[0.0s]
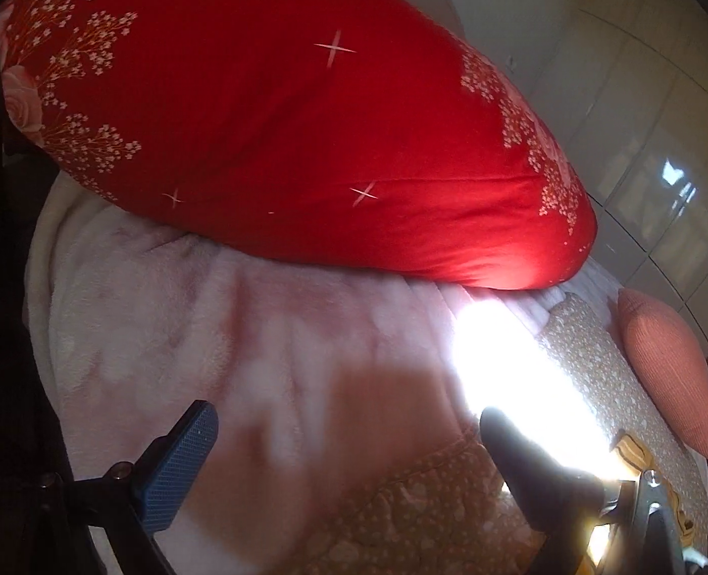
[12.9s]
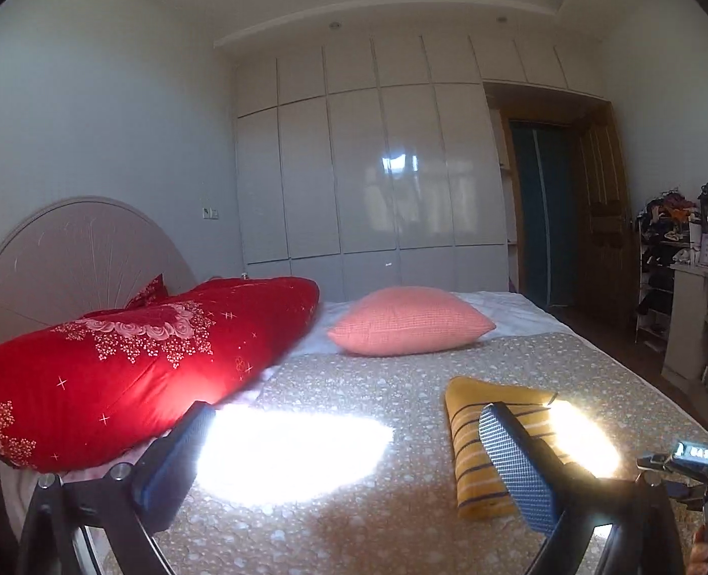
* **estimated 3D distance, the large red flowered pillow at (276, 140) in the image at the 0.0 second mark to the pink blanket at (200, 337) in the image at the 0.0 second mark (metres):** 0.12
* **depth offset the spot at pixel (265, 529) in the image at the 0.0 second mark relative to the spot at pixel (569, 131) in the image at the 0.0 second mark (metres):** -1.42
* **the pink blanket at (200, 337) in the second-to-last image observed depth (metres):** 0.17
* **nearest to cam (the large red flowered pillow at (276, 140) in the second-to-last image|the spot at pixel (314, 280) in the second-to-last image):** large red flowered pillow at (276, 140) in the second-to-last image
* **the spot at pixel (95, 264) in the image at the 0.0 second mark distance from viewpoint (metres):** 0.17
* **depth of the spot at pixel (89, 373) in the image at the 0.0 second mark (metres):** 0.12
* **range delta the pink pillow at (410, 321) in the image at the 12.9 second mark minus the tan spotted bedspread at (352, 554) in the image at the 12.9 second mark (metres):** 0.52
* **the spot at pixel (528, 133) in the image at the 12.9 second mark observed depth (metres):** 2.77
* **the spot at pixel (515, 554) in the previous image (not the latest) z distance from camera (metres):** 0.13
